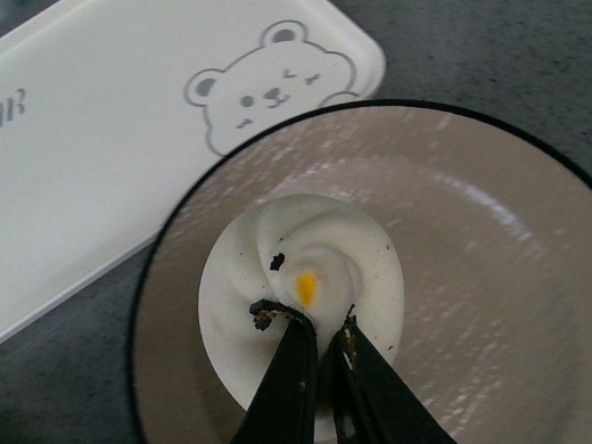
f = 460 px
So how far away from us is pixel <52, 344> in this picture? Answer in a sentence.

Pixel <52, 344> is at a depth of 25.3cm.

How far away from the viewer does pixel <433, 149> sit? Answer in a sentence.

The scene depth at pixel <433, 149> is 21.6cm.

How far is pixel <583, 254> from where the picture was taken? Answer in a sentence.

The image puts pixel <583, 254> at a depth of 18.2cm.

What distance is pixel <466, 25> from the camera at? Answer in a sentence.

The camera sees pixel <466, 25> at a depth of 30.3cm.

